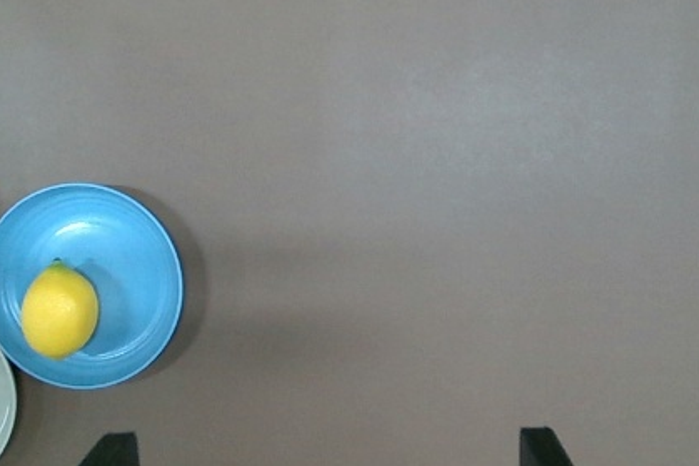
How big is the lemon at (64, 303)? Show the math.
Real size ≈ 7.5 cm
Opposite edges: (37, 349), (81, 276)
Size in pixels = √((81 − 37)² + (349 − 276)²) = 85 px
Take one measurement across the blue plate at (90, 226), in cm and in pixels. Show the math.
Real size ≈ 19.7 cm
Opposite edges: (80, 184), (80, 388)
Size in pixels = 388 − 184 = 204 px
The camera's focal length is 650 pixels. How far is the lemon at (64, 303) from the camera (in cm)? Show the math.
Distance from the camera = focal length × real size ÷ size in pixels = 650 × 7.5 ÷ 85 = 57.4 cm
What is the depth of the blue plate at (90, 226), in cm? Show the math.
Distance from the camera = focal length × real size ÷ size in pixels = 650 × 19.7 ÷ 204 = 62.8 cm
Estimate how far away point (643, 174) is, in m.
0.618
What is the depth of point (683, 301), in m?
0.622
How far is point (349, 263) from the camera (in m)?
0.630
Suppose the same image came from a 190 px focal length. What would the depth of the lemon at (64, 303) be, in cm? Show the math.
Distance from the camera = focal length × real size ÷ size in pixels = 190 × 7.5 ÷ 85 = 16.8 cm
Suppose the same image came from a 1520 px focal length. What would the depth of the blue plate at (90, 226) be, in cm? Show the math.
Distance from the camera = focal length × real size ÷ size in pixels = 1520 × 19.7 ÷ 204 = 146.8 cm
